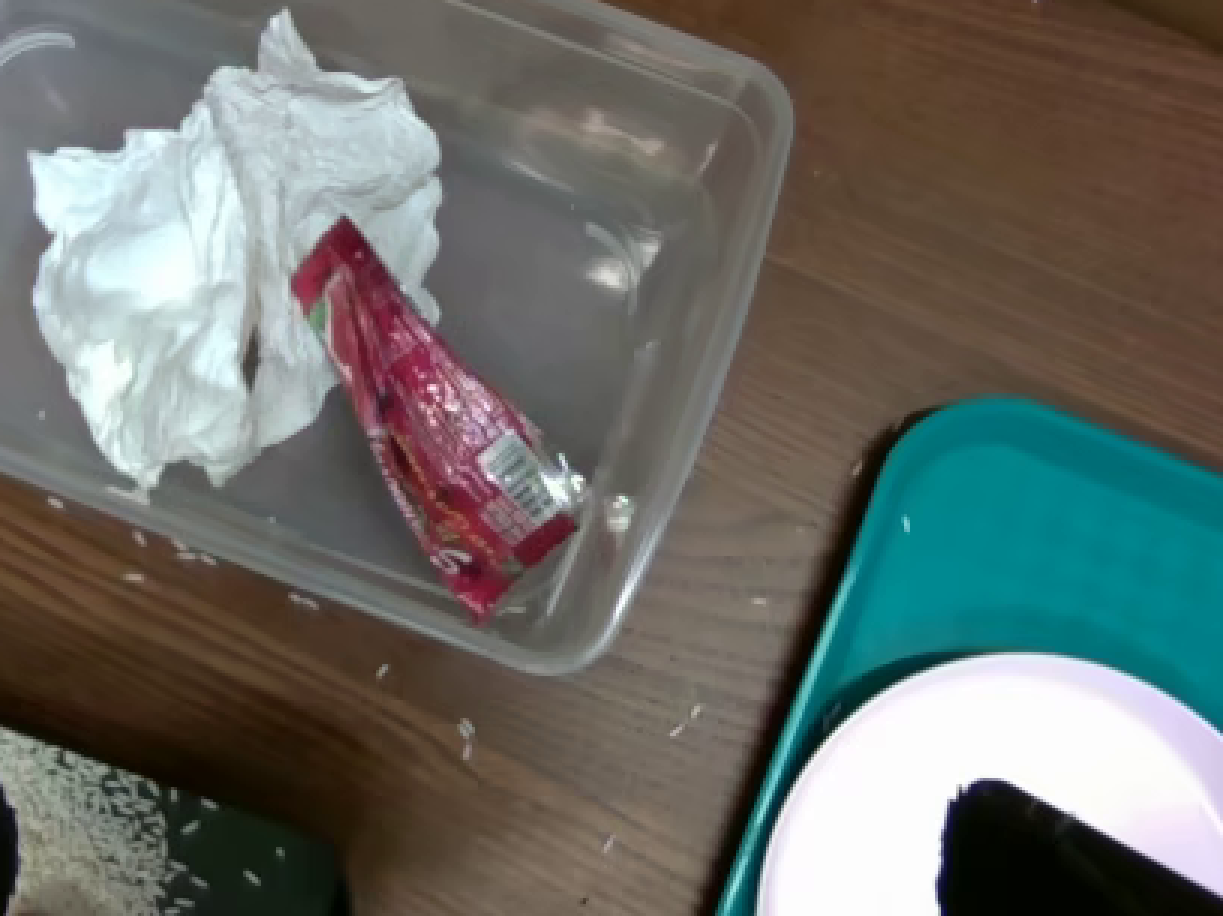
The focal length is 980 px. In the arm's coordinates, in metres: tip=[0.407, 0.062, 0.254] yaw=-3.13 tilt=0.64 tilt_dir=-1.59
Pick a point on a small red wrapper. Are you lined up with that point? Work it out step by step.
Small red wrapper: at (482, 488)
Going straight down, the gripper lands at: (458, 703)
Error right in the picture ≈ 0.007 m
Error up in the picture ≈ 0.075 m
Picture right, in the arm's axes = (cos(yaw), sin(yaw)) = (cos(-3.13), sin(-3.13)) = (-1.000, -0.012)
Picture up, in the arm's axes = (-sin(yaw), cos(yaw)) = (0.012, -1.000)
Move = error right × picture right + error up × picture up = 0.007 × (-1.000, -0.012) + 0.075 × (0.012, -1.000) = (-0.006, -0.075) m
Target = tip + move = (0.407, 0.062) + (-0.006, -0.075) = (0.401, -0.013) m
Length of the move = √((-0.006)² + (-0.075)²) = 0.075 m
Lined up (within 0.02 m)? 0.075 ≥ 0.02, so no
